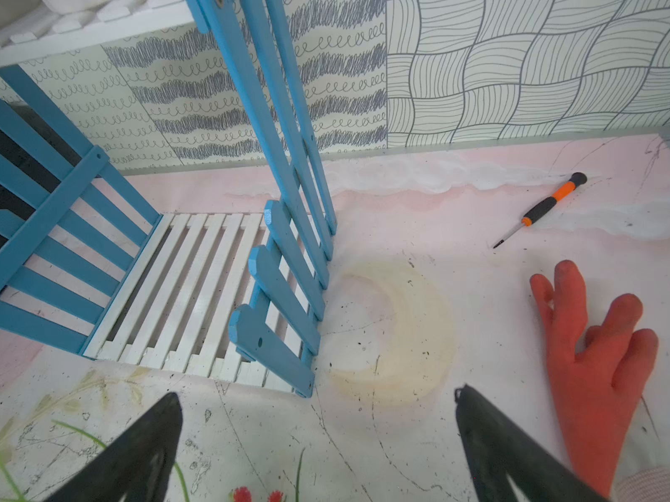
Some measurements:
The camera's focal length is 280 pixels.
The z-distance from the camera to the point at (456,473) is 9.3 in.
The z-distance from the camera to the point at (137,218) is 18.4 in.
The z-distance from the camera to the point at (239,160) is 20.7 in.
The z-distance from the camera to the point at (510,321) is 11.5 in.
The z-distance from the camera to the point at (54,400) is 12.4 in.
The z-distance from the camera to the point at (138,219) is 18.3 in.
